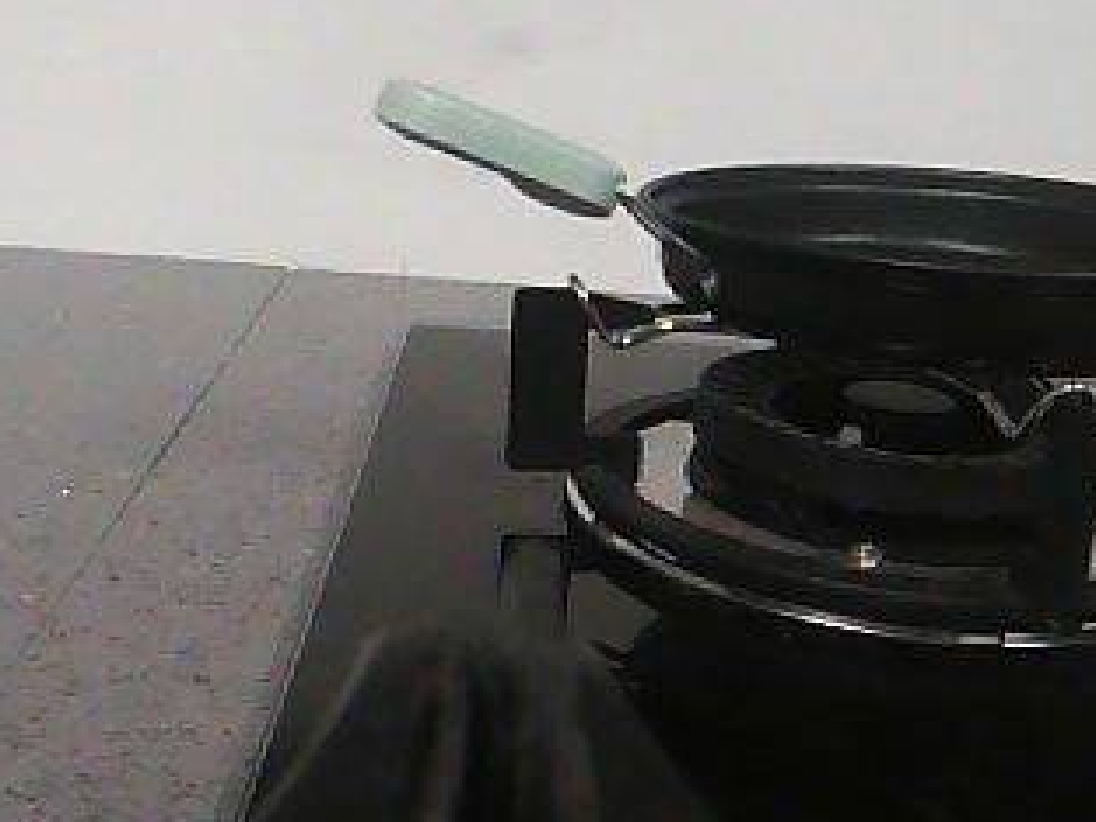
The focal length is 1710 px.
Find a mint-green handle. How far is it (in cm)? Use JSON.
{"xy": [544, 162], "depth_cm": 37.2}
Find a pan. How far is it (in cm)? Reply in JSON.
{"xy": [863, 264], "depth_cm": 38.4}
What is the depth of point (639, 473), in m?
0.47
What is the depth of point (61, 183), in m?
0.75
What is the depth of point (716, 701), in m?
0.37
